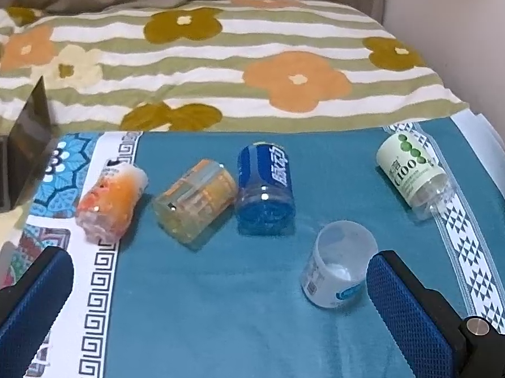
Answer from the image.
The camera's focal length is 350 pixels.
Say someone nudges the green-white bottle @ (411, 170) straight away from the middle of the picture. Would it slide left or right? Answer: Right.
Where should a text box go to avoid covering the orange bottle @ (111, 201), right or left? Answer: Right.
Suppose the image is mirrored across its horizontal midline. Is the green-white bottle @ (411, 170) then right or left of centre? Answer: Right.
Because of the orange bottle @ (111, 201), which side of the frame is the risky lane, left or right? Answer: Left.
